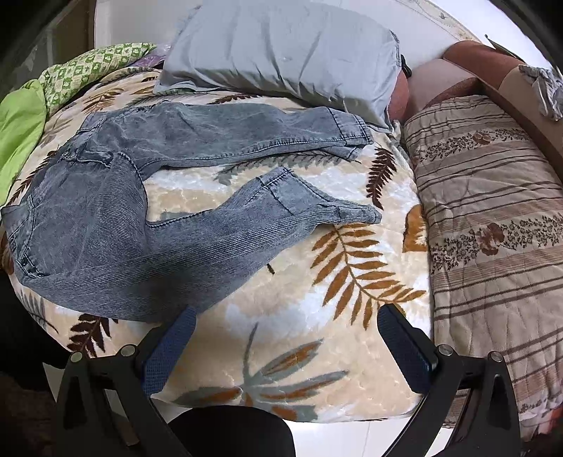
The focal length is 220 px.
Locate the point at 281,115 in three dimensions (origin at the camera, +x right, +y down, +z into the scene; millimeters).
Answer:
(-7, -231, 351)

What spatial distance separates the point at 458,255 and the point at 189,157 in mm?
424

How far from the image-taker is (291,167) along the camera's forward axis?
32.8cm

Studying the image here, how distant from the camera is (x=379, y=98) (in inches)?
16.41

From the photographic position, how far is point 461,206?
27.8cm

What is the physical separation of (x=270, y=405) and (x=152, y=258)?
174 mm

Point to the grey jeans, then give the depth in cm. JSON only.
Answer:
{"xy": [116, 225], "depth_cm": 14.9}

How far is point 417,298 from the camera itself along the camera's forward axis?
243 mm

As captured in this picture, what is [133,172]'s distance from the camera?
0.166 meters

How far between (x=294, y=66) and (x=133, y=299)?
1.725ft

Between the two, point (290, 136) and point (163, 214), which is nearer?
point (163, 214)

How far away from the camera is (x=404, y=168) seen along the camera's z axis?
0.407 m

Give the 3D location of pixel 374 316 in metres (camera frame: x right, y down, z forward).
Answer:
(0.100, 0.083, 0.220)

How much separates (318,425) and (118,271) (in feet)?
0.813

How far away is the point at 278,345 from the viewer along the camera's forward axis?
0.190 metres

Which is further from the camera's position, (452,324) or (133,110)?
(133,110)

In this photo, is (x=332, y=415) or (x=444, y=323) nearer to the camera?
(x=332, y=415)

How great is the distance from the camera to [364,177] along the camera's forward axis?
14.07 inches
